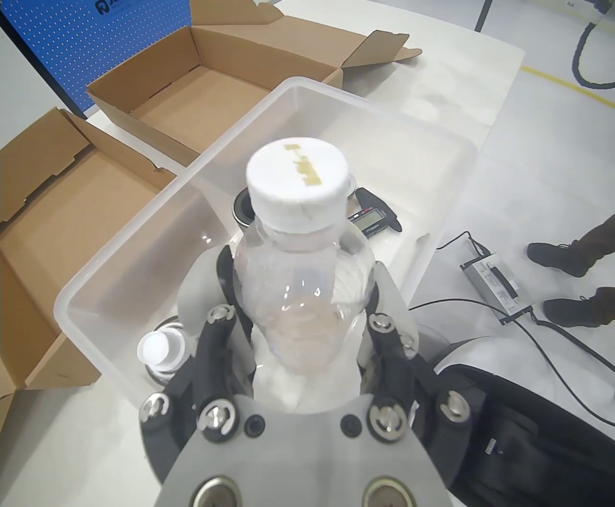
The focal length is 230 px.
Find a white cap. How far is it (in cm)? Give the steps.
Position in the image: (161, 349)
Edges: (157, 330), (167, 371)
Size in pixels = √((167 − 157)² + (371 − 330)²) = 42 px
Actual size ≈ 2.2 cm
Distance = focal length × actual size ÷ size in pixels = 230 × 2.2 ÷ 42 = 12.0 cm
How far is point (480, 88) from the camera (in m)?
0.37
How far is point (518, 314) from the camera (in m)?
0.84
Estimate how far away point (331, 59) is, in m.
0.30
